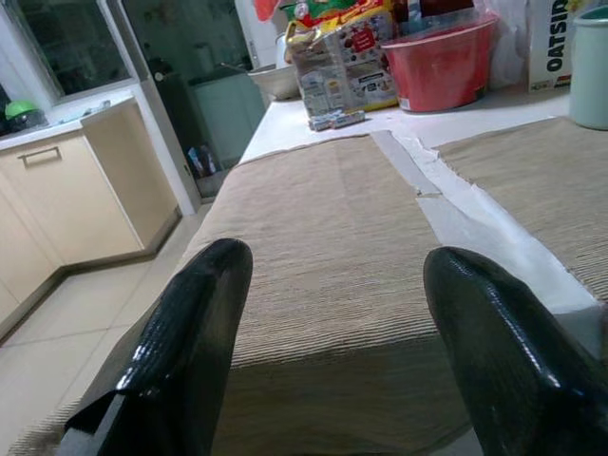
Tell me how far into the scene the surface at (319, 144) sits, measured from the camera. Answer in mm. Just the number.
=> 431
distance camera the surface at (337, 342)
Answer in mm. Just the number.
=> 167
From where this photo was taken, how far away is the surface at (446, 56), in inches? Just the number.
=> 15.8
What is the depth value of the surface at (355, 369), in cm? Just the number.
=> 16.7
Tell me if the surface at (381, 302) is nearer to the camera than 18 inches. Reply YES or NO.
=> YES
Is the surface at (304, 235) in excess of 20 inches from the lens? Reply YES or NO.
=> NO
